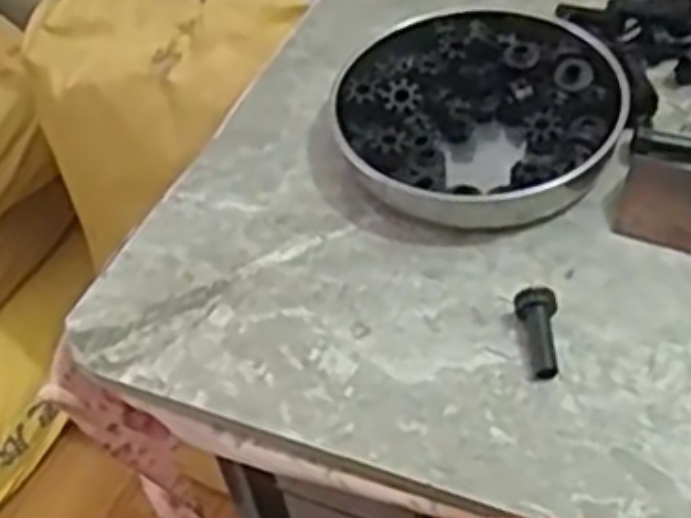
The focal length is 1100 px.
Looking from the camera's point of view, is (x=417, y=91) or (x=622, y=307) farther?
(x=417, y=91)

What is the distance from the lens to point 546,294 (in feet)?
1.51

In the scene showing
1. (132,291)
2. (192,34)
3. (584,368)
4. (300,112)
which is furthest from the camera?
(192,34)

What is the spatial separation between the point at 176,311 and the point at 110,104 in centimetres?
51.3

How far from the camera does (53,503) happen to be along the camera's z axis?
53.95 inches

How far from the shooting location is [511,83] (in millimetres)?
548

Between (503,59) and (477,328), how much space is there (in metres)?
0.16

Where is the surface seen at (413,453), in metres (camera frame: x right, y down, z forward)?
(0.027, 0.077, 0.430)

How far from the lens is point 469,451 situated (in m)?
0.43

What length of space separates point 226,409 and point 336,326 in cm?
5.9

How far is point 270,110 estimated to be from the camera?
22.67 inches

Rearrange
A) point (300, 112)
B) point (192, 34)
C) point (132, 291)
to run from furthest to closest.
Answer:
point (192, 34) → point (300, 112) → point (132, 291)

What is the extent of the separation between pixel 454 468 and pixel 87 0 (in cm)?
73.1

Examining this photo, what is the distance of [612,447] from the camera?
421mm

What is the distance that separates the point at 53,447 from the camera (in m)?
1.39

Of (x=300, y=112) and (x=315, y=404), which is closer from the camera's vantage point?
(x=315, y=404)

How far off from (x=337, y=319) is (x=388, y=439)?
6.6 centimetres

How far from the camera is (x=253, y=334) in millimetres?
482

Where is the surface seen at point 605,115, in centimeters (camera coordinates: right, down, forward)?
(12.5, -6.8, 51.9)

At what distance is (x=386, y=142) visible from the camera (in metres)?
0.53

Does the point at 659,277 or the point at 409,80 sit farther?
the point at 409,80

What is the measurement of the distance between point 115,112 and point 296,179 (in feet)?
1.53

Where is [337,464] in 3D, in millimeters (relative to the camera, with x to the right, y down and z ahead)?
(-3, 83, 443)
